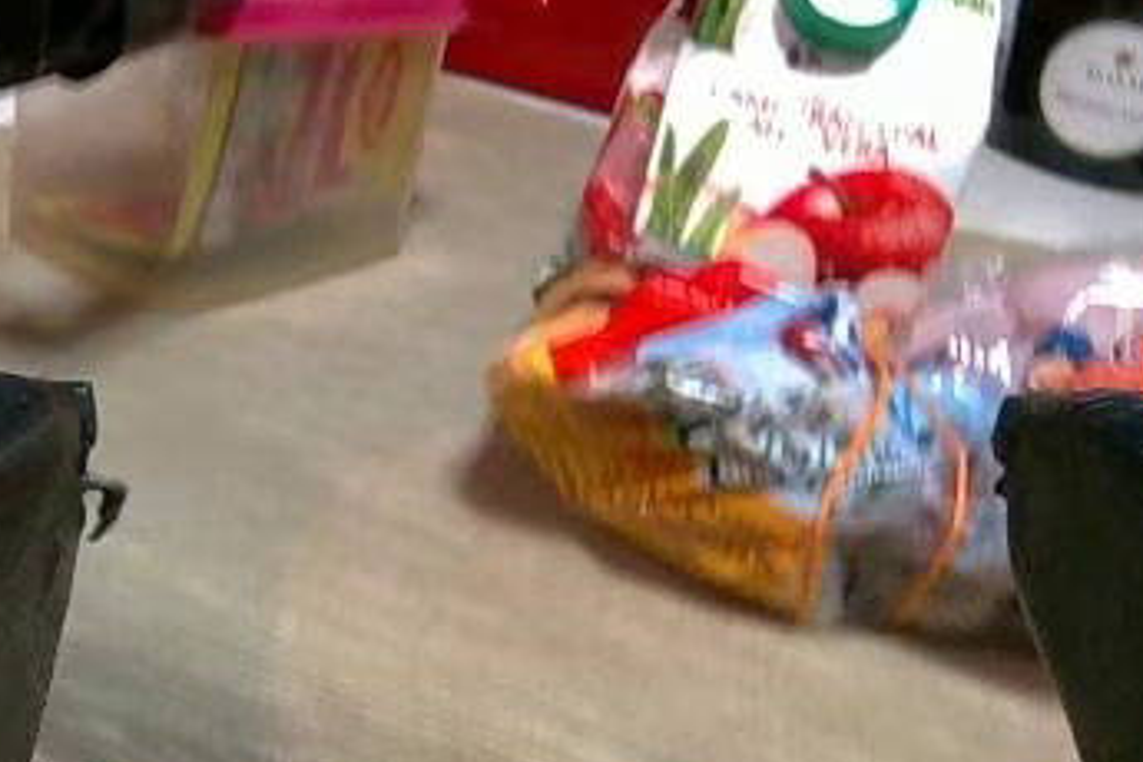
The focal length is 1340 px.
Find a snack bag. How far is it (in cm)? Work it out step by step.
Position in the image: (800, 124)
Edge pixels: (659, 23), (981, 135)
Size in pixels = √((981 - 659)² + (135 - 23)²) = 341 px
Actual size ≈ 7.8 cm
Distance from the camera = focal length × actual size / size in pixels = 1340 × 7.8 / 341 = 30.7 cm
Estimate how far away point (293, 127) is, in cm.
26.6
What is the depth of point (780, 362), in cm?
19.6
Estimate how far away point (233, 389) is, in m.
0.247
